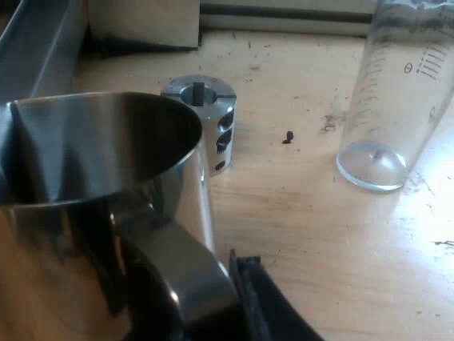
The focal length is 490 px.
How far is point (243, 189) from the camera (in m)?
0.270
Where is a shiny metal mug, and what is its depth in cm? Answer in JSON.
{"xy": [71, 190], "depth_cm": 17.5}
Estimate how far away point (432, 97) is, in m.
0.227
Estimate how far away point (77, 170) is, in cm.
17.5
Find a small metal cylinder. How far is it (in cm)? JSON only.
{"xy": [208, 95], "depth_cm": 26.6}
